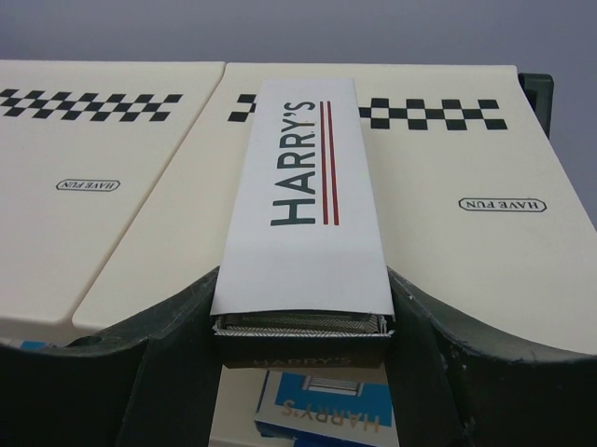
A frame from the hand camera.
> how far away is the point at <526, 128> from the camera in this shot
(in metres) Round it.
Approximately 0.23 m.
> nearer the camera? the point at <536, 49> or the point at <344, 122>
The point at <344, 122>.
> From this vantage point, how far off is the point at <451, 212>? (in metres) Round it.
Approximately 0.18 m.
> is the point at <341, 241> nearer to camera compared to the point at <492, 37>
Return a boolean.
True
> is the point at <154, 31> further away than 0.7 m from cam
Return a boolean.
False
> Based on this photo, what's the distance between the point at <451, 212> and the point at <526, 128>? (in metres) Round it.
Approximately 0.10 m.
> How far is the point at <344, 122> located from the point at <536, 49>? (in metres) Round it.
Approximately 0.27 m.
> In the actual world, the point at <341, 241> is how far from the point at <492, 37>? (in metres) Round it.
Approximately 0.33 m.
